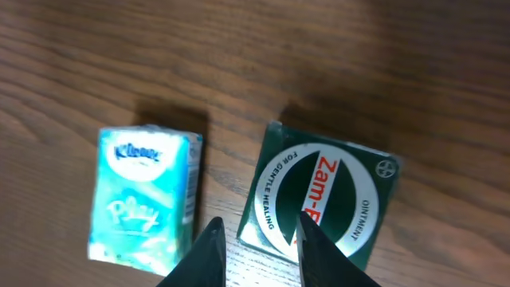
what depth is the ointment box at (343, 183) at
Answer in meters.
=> Maybe 0.119 meters.
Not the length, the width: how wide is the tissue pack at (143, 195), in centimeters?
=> About 5.4 centimeters, judging by the image.
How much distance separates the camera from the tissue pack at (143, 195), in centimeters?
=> Looks like 13.5 centimeters.
